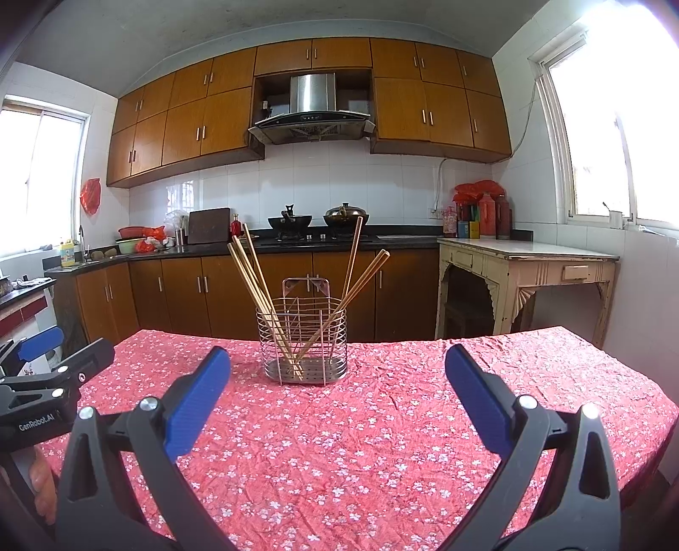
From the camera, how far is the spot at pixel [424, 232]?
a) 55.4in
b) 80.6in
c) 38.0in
b) 80.6in
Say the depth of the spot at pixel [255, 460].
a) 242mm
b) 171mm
a) 242mm
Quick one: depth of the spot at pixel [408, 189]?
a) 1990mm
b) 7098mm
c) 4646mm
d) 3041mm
a) 1990mm
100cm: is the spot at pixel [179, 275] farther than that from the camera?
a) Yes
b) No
a) Yes
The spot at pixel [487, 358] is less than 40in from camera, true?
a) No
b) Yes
b) Yes
